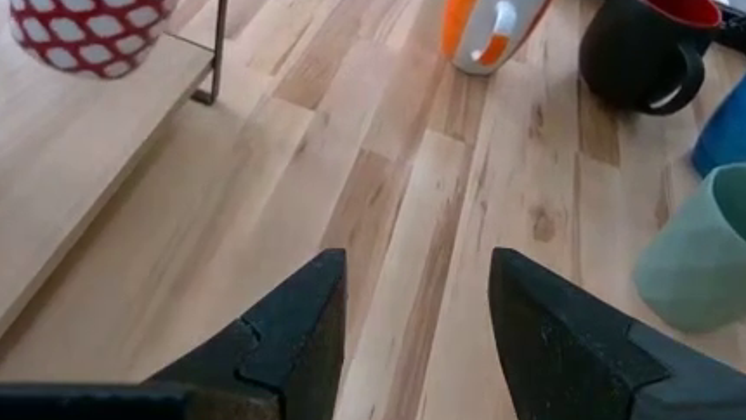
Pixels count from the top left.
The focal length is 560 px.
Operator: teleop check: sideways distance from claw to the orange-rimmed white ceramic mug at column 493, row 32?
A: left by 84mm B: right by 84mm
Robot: B: right by 84mm
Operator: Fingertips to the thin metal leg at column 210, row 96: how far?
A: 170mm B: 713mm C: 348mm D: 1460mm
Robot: C: 348mm
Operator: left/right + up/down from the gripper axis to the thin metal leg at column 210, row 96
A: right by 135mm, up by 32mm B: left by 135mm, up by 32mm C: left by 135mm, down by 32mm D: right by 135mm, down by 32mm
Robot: C: left by 135mm, down by 32mm
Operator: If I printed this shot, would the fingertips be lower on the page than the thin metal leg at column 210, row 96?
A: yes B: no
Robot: A: yes
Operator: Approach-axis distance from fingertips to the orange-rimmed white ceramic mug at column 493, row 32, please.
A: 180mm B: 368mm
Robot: B: 368mm
